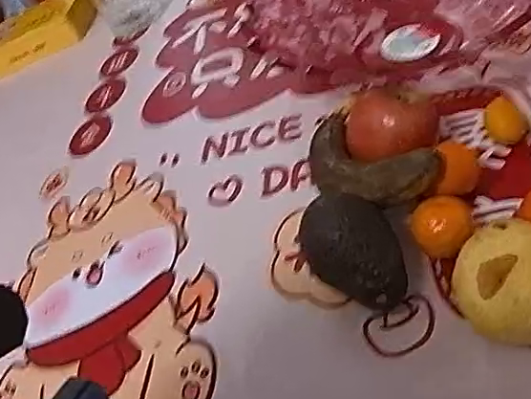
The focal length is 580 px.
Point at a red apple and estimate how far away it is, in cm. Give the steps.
Location: (389, 124)
Endpoints: (344, 132), (436, 111)
Span in pixels = √((436 − 344)² + (132 − 111)²) = 94 px
Real span ≈ 6.6 cm
Distance from the camera = focal length × real span / span in pixels = 580 × 6.6 / 94 = 40.7 cm
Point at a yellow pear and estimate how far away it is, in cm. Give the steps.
Location: (516, 283)
Endpoints: (511, 344), (519, 218)
Span in pixels = √((519 − 511)² + (344 − 218)²) = 126 px
Real span ≈ 6.8 cm
Distance from the camera = focal length × real span / span in pixels = 580 × 6.8 / 126 = 31.3 cm
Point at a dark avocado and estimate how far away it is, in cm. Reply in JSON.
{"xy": [353, 248], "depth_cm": 34.5}
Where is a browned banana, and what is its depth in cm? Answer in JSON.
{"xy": [364, 174], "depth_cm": 38.1}
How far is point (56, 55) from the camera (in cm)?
74.1
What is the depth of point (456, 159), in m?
0.38
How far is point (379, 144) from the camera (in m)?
0.40
